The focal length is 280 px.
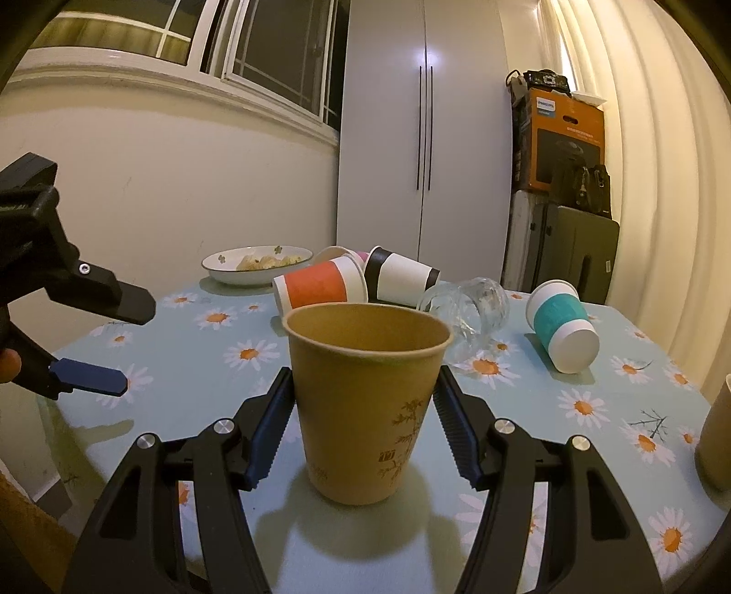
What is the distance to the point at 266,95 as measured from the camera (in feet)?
2.718

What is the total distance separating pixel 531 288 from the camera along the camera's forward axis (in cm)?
114.0

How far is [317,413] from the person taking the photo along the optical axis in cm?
9.7

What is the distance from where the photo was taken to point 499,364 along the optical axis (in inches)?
9.72

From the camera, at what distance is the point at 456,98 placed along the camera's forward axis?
1.224 metres

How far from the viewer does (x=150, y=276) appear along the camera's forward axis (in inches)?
22.90

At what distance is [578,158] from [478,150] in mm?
624

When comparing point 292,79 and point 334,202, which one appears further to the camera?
point 334,202

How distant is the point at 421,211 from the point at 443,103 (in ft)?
2.249

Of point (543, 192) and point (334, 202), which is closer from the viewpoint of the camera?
point (543, 192)

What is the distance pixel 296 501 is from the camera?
0.116m

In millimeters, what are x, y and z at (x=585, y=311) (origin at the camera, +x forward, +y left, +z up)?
(227, -235, -9)

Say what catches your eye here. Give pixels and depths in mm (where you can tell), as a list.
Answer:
- orange cup (319, 285): 294 mm
- daisy tablecloth (192, 347): 250 mm
- teal cup (564, 324): 219 mm
- black-and-white cup (402, 276): 351 mm
- brown paper cup (365, 402): 89 mm
- clear glass (465, 306)

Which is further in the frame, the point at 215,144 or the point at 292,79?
the point at 292,79

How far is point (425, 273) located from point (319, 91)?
1.486 meters

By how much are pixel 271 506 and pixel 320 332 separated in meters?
0.097

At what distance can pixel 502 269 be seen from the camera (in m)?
1.496

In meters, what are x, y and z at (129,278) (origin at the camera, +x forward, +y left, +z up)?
(0.513, 0.575, 0.061)
